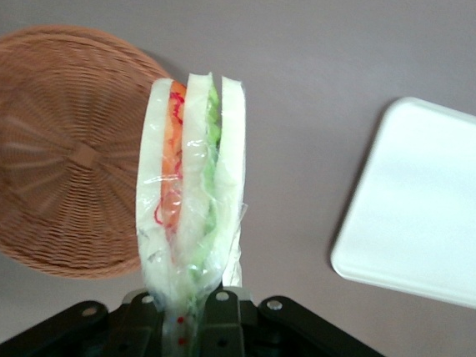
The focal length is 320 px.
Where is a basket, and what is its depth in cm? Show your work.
Location: (59, 93)
Edge pixels: (38, 269), (75, 27)
Apparent span = √((75 - 38)² + (269 - 27)²) = 245 px
True span ≈ 28.7 cm
Depth = focal length · true span / apparent span = 320 · 28.7 / 245 = 37.5 cm
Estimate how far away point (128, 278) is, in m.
0.460
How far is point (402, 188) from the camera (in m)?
0.448
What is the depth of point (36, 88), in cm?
38.0
